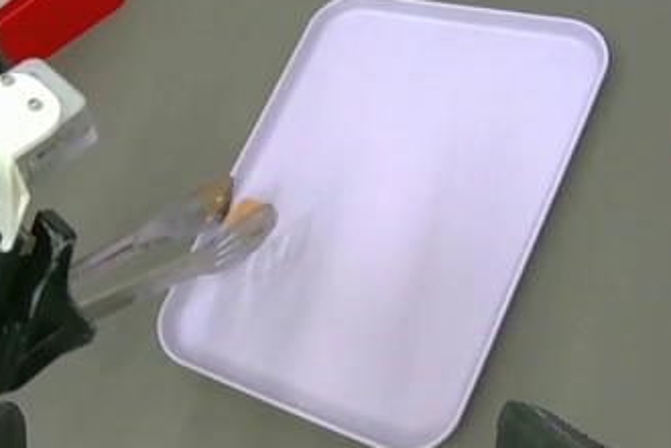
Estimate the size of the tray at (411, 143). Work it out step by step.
True size ≈ 30.8 cm
Edge pixels: (291, 410), (462, 7)
Size in pixels = √((462 − 291)² + (410 − 7)²) = 438 px
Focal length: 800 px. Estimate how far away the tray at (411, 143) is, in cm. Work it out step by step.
Depth = focal length × true size / size in pixels = 800 × 30.8 / 438 = 56.3 cm
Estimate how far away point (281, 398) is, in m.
0.508
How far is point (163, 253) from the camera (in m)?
0.525
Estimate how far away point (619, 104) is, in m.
0.498
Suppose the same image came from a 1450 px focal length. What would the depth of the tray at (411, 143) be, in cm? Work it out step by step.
Depth = focal length × true size / size in pixels = 1450 × 30.8 / 438 = 102.0 cm
